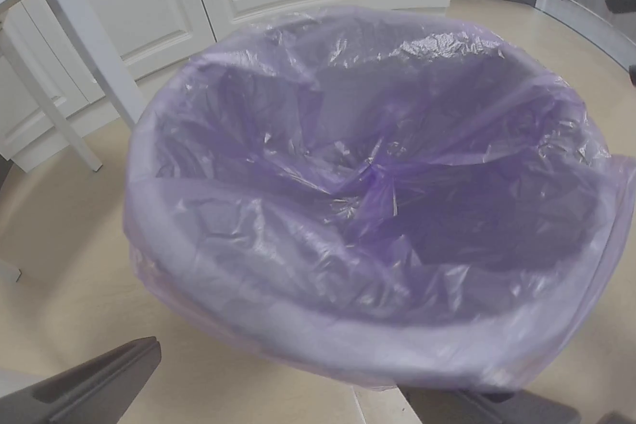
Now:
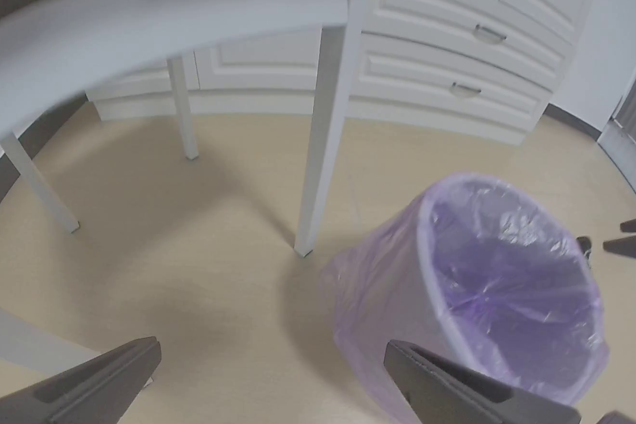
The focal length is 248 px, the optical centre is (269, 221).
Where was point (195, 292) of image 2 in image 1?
[112, 291]
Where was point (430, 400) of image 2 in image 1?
on the gripper
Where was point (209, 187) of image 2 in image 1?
[113, 188]
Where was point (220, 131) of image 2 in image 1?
[120, 133]
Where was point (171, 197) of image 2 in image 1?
[84, 213]
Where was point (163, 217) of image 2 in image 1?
[79, 234]
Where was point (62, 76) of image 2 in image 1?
moved
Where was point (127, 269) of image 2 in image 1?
[59, 294]
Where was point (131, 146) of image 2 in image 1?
[50, 183]
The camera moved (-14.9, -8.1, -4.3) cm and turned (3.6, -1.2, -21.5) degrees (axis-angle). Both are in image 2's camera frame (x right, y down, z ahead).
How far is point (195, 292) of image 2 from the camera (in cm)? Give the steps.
In image 1: (112, 291)
Lens distortion: too large to triangulate
Estimated depth ≈ 39.0 cm
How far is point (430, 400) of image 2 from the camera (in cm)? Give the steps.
In image 1: it moves with the camera, so can't triangulate
Estimated depth ≈ 5.7 cm
